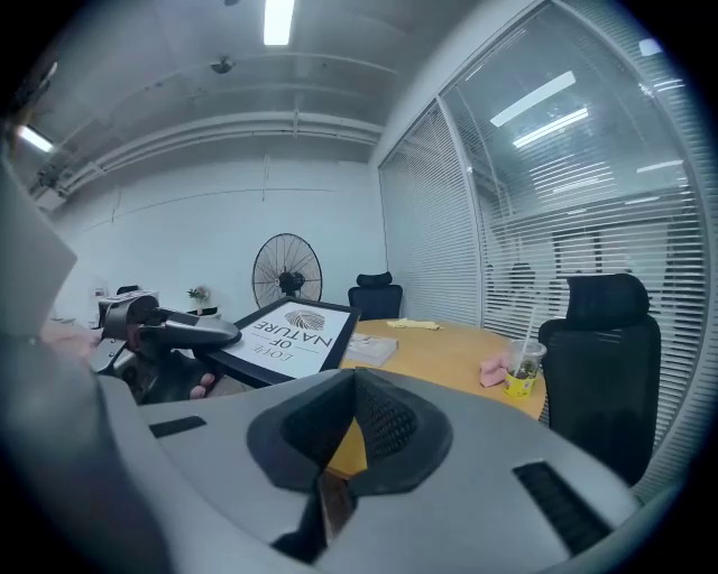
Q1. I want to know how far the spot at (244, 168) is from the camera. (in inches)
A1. I'd estimate 62.5 inches.

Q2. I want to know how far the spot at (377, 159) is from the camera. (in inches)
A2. I'd estimate 70.6 inches.

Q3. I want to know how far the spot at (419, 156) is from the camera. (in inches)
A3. I'd estimate 45.8 inches.

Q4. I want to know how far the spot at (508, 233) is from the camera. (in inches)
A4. I'd estimate 26.3 inches.

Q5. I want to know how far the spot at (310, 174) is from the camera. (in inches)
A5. I'd estimate 72.3 inches.

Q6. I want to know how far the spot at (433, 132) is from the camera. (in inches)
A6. I'd estimate 37.7 inches.

